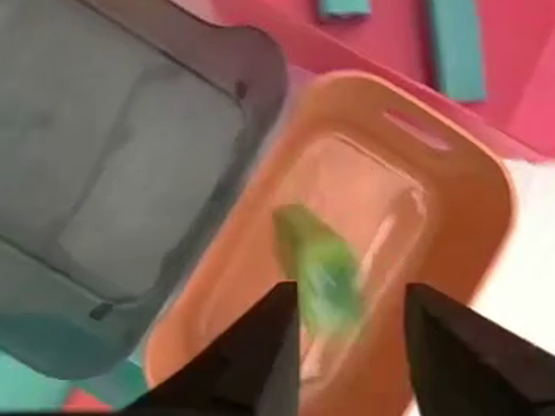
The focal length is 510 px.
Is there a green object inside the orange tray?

Yes, there is.

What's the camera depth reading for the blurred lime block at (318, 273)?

Maybe 9.6 inches.

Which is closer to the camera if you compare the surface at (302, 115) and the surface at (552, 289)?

The nearer one is the surface at (302, 115).

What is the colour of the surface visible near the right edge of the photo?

The surface visible near the right edge appears white.

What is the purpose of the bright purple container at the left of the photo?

The container at the left is grey rather than purple, and its purpose is not evident.

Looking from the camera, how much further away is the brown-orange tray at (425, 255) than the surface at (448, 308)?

Looks like 6.7 inches.

